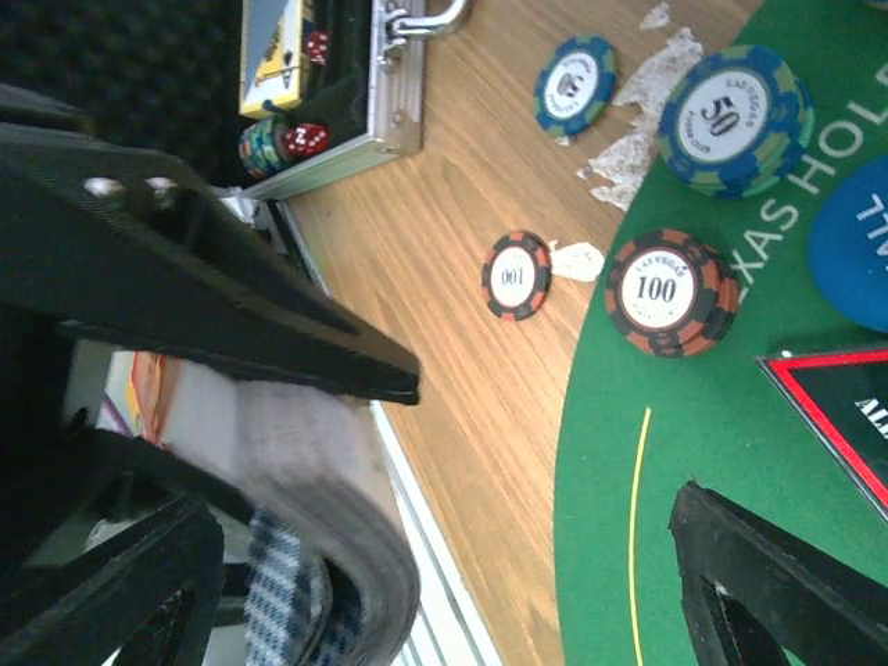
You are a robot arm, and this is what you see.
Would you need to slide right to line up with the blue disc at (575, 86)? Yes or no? Yes
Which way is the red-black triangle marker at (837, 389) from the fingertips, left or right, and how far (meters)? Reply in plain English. Measured sideways from the fingers, the position of the red-black triangle marker at (837, 389) is 0.102 meters right.
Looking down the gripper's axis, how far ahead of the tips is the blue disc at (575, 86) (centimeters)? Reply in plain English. Moving straight along its axis, the tool tip reaches the level of the blue disc at (575, 86) after 16.8 centimeters.
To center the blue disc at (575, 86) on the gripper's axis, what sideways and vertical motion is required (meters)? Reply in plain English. The in-plane displacement from the gripper axis to the blue disc at (575, 86) amounts to 0.052 meters right and 0.065 meters up.
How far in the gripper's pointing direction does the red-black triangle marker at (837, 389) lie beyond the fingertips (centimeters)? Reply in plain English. Moving straight along its axis, the tool tip reaches the level of the red-black triangle marker at (837, 389) after 4.9 centimeters.
